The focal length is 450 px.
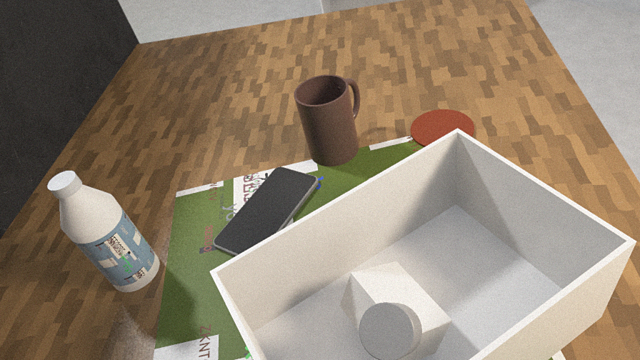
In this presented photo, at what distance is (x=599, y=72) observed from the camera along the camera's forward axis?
79.59 inches

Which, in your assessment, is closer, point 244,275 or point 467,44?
point 244,275

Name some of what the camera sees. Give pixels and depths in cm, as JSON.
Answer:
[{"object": "phone", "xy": [266, 210], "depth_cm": 62.0}, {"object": "bottle", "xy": [103, 233], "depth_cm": 50.7}, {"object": "cylinder", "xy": [390, 331], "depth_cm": 35.4}, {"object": "mug", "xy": [328, 118], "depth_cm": 61.1}]

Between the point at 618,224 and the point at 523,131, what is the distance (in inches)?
7.42

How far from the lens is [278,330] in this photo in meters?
0.49

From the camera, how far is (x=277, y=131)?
761 mm

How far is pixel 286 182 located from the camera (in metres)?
0.65

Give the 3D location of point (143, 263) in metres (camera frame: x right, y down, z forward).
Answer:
(-0.220, 0.104, 0.565)

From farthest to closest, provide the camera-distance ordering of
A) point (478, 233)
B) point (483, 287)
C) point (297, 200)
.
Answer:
point (297, 200)
point (478, 233)
point (483, 287)

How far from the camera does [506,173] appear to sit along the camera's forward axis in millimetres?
452

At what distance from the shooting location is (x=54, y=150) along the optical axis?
0.83m

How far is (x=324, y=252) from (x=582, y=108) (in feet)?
1.48

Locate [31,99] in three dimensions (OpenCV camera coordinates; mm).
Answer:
(-502, -140, 786)

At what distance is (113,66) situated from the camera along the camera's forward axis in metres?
1.03

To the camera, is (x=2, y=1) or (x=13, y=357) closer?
(x=13, y=357)

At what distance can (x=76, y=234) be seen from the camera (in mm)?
496

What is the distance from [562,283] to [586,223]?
100 millimetres

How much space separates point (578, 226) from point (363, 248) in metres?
0.22
